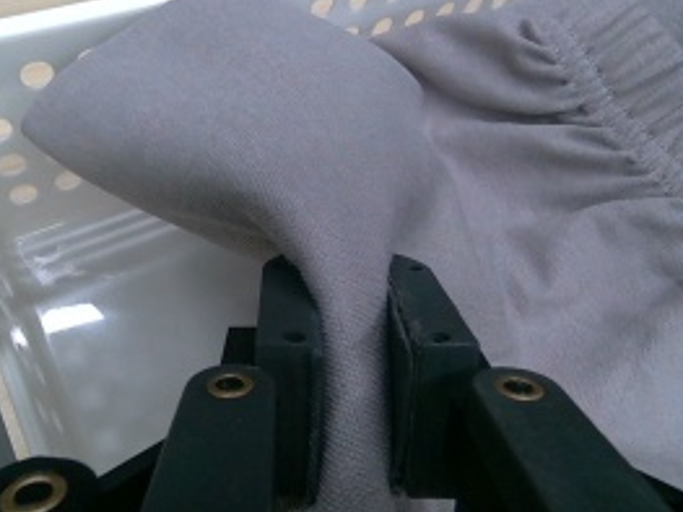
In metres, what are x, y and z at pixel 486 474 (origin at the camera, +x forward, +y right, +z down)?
(0.068, 0.017, 0.026)

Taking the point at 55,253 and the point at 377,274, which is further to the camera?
the point at 55,253

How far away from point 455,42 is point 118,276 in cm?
13.9

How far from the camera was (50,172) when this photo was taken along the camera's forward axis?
173 mm

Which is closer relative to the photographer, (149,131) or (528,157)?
(149,131)

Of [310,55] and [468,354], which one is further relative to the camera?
[310,55]

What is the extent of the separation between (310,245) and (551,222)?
111 millimetres

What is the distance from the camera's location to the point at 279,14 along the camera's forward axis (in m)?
0.106

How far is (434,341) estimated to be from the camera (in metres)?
0.076

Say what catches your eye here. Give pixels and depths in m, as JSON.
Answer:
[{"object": "cloth", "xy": [575, 209], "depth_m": 0.176}]

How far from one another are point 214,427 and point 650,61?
178 mm

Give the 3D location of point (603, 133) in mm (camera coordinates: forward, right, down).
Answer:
(177, 78, -37)

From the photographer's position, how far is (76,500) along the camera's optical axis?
5.4 cm

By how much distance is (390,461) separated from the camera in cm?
8.1

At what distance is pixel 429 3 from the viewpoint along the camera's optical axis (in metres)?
0.216

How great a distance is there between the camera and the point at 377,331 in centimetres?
8.7

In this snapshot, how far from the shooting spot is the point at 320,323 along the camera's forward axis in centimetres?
8.2

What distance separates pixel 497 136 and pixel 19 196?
6.00 inches
